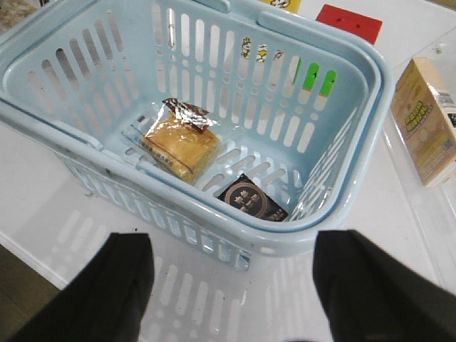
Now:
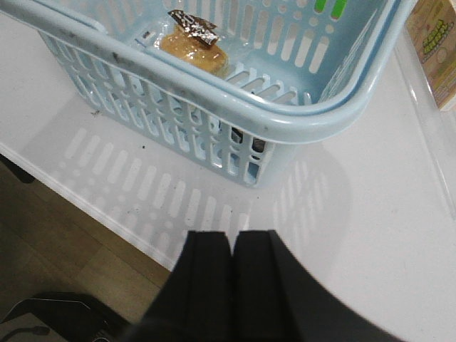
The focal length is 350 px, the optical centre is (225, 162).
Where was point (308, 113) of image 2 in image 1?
[293, 230]
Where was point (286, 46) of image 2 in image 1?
[275, 128]
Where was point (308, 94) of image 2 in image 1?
[297, 172]
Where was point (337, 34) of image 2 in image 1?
[321, 122]
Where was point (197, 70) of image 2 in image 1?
[186, 186]
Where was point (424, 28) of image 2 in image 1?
[405, 107]
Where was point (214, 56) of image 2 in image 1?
[206, 140]
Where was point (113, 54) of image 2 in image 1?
[106, 170]
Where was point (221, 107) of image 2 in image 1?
[209, 222]
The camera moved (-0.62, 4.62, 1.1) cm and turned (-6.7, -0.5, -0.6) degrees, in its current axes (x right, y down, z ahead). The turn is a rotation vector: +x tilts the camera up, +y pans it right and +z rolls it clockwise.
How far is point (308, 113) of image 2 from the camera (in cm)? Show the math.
Match in image 1: (293, 230)
Lens distortion: small
Without the rotation = (293, 230) rotated by (6.7, 0.5, 0.6) degrees = (295, 189)
Parallax in y = 189 - 113 = 76 px
Pixels from centre = 189 - 162 = 27 px
Depth = (focal length * move down - pixels from centre * move ahead) / parallax = (350 * 4.62 - 27 * 1.1) / 76 = (1617 - 29.7) / 76 = 1587.3 / 76 = 20.9 cm
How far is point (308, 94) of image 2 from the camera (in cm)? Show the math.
Match in image 1: (297, 172)
Lens distortion: small
Without the rotation = (297, 172) rotated by (6.7, 0.5, 0.6) degrees = (301, 132)
Parallax in y = 132 - 94 = 38 px
Pixels from centre = 132 - 162 = -30 px
Depth = (focal length * move down - pixels from centre * move ahead) / parallax = (350 * 4.62 - (-30) * 1.1) / 38 = (1617 - (-33)) / 38 = 1650 / 38 = 43.4 cm
